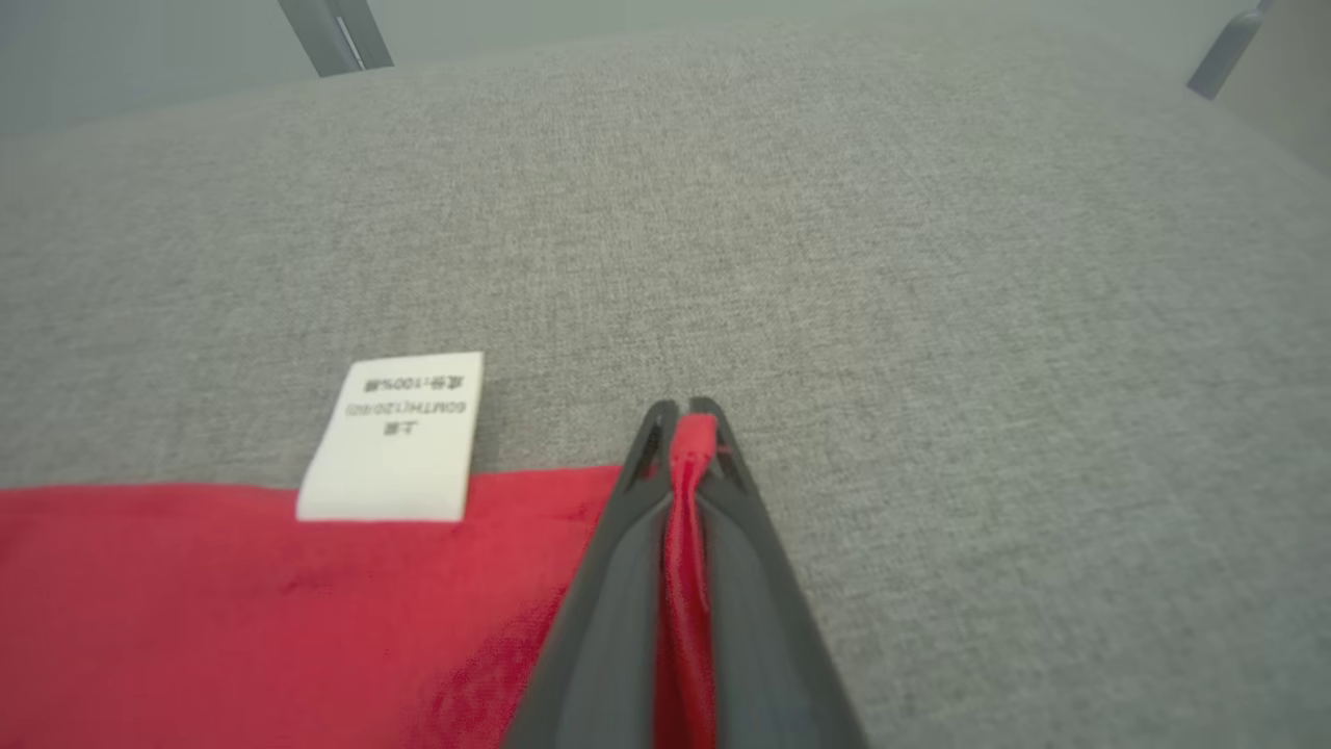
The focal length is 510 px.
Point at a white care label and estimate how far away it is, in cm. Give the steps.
Position in the image: (399, 438)
Endpoints: (389, 520), (391, 357)
Size in pixels = sqrt((391 - 389)^2 + (520 - 357)^2) = 163 px
True size ≈ 3.1 cm
Depth = focal length * true size / size in pixels = 510 * 3.1 / 163 = 9.7 cm
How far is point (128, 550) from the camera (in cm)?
8.6
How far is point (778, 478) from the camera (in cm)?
9.6
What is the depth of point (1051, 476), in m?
0.095
